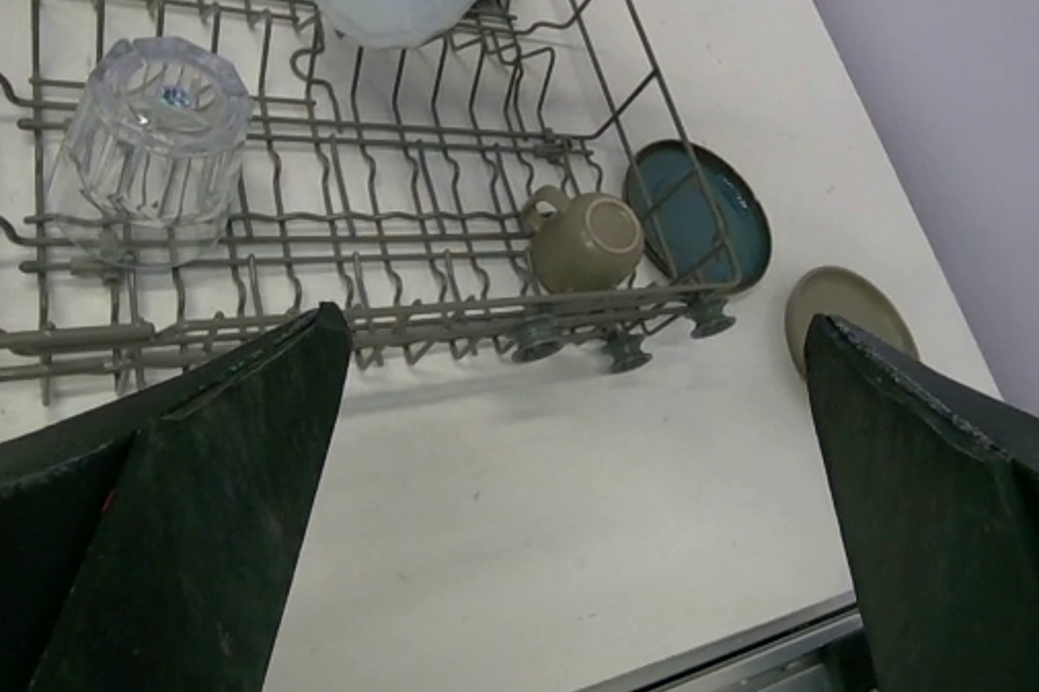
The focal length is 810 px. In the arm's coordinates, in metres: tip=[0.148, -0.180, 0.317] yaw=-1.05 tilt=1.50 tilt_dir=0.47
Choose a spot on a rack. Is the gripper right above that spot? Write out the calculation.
Rack: at (393, 165)
Going straight down, the gripper lands at: (231, 593)
Offset right in the picture: about 0.032 m
Offset up in the picture: about 0.264 m
Picture right, in the arm's axes = (cos(yaw), sin(yaw)) = (cos(-1.05), sin(-1.05)) = (0.498, -0.867)
Picture up, in the arm's axes = (-sin(yaw), cos(yaw)) = (0.867, 0.498)
Move = offset right * picture right + offset up * picture up = 0.032 * (0.498, -0.867) + 0.264 * (0.867, 0.498) = (0.245, 0.104) m
New position = tip + move = (0.148, -0.180) + (0.245, 0.104) = (0.393, -0.076) m
Length of the move = sqrt(0.245^2 + 0.104^2) = 0.266 m
Lined up (within 0.02 m)? 0.266 >= 0.02, so no
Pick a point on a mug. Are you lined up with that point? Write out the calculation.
Mug: at (584, 249)
Going straight down, the gripper lands at: (231, 593)
Offset right in the picture: about 0.144 m
Offset up in the picture: about 0.208 m
Picture right, in the arm's axes = (cos(yaw), sin(yaw)) = (cos(-1.05), sin(-1.05)) = (0.498, -0.867)
Picture up, in the arm's axes = (-sin(yaw), cos(yaw)) = (0.867, 0.498)
Move = offset right * picture right + offset up * picture up = 0.144 * (0.498, -0.867) + 0.208 * (0.867, 0.498) = (0.252, -0.021) m
New position = tip + move = (0.148, -0.180) + (0.252, -0.021) = (0.400, -0.201) m
Length of the move = sqrt(0.252^2 + (-0.021)^2) = 0.253 m
Lined up (within 0.02 m)? 0.253 >= 0.02, so no
